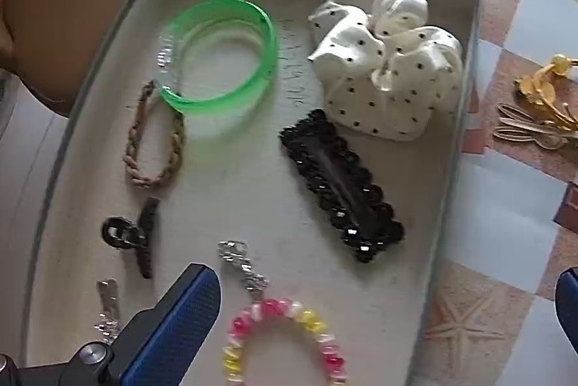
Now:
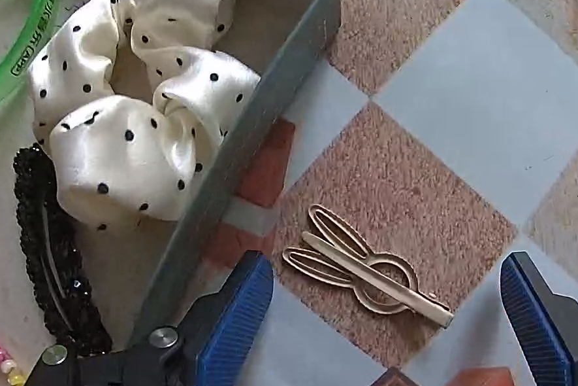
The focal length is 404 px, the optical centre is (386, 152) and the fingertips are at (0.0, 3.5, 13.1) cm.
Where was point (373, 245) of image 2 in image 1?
[535, 114]
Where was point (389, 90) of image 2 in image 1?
[508, 42]
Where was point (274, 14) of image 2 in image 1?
[441, 16]
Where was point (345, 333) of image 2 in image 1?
[540, 168]
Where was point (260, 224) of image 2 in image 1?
[472, 123]
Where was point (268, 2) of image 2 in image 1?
[437, 9]
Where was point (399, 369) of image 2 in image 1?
[573, 182]
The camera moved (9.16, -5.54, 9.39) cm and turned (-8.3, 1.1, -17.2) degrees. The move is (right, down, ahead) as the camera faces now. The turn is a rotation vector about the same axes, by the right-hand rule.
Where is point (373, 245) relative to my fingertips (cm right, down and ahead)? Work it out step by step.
Match in image 1: (535, 114)
Lens distortion: too large to triangulate
Depth by eye ≈ 12.4 cm
Right of the camera = (x − centre x) × depth ÷ focal length = (373 − 386) × 12.4 ÷ 404 = -0.4 cm
Down from the camera = (y − centre y) × depth ÷ focal length = (245 − 152) × 12.4 ÷ 404 = 2.9 cm
From the fingertips = (right, down, depth) − fingertips = (-0.4, 2.9, 12.4) − (0.0, 3.5, 13.1) = (-0.4, -0.6, -0.7) cm
Is that point where the fingertips would close? yes
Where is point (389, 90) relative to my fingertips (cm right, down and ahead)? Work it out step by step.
Match in image 1: (508, 42)
Lens distortion: too large to triangulate
Depth by eye ≈ 13.0 cm
Right of the camera = (x − centre x) × depth ÷ focal length = (389 − 386) × 13.0 ÷ 404 = 0.1 cm
Down from the camera = (y − centre y) × depth ÷ focal length = (90 − 152) × 13.0 ÷ 404 = -2.0 cm
From the fingertips = (right, down, depth) − fingertips = (0.1, -2.0, 13.0) − (0.0, 3.5, 13.1) = (0.1, -5.5, -0.1) cm
Is that point where the fingertips would close? no
